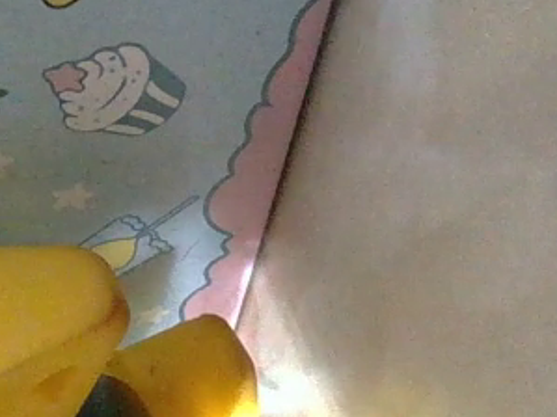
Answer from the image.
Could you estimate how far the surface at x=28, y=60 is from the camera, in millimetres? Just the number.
94
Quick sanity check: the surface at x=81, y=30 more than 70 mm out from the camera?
yes
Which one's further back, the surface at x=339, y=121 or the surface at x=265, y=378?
surface at x=265, y=378
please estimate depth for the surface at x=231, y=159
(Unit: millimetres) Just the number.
120
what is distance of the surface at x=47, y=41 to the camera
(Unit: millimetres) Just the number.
93
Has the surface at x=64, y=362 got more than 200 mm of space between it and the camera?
no
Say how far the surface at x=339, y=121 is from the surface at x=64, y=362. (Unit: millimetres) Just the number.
50
